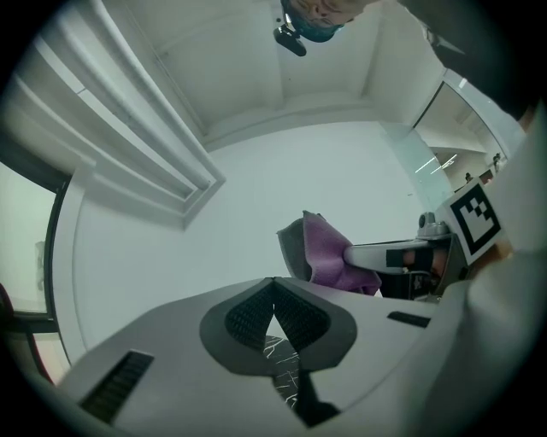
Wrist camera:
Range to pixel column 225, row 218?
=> 108.1 centimeters from the camera.
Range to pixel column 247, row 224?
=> 104.1 centimeters from the camera.
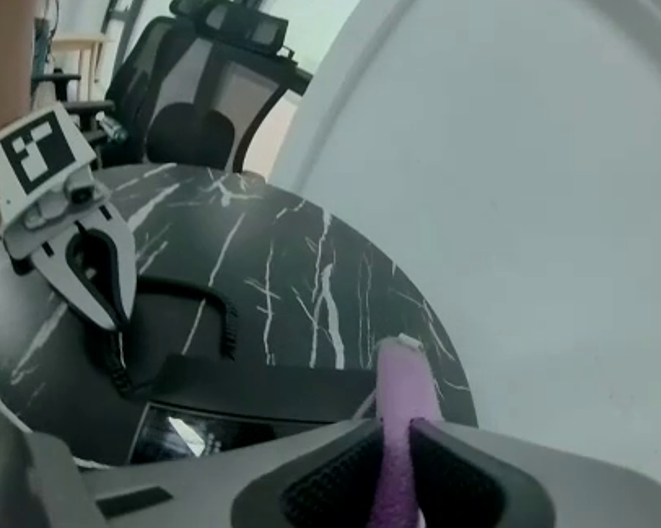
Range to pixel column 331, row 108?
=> 70.5 centimeters from the camera.
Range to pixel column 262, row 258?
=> 40.0 centimeters from the camera.
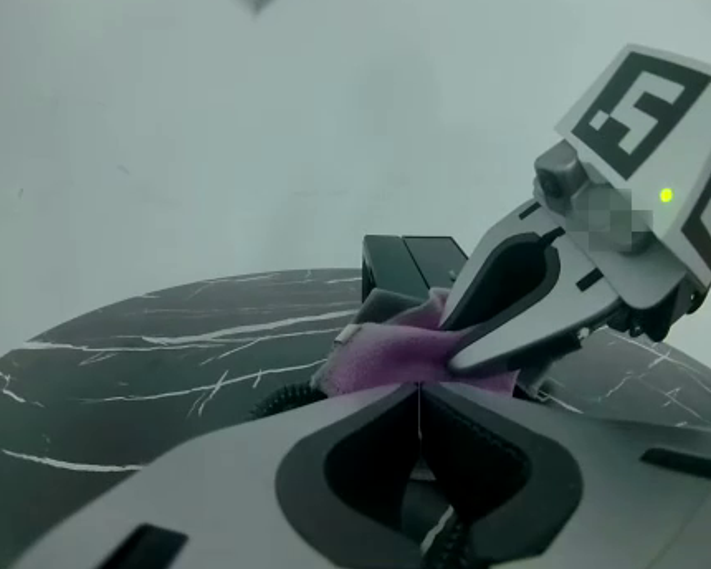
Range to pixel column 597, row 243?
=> 7.9 centimeters from the camera.
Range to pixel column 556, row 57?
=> 38.4 centimeters from the camera.
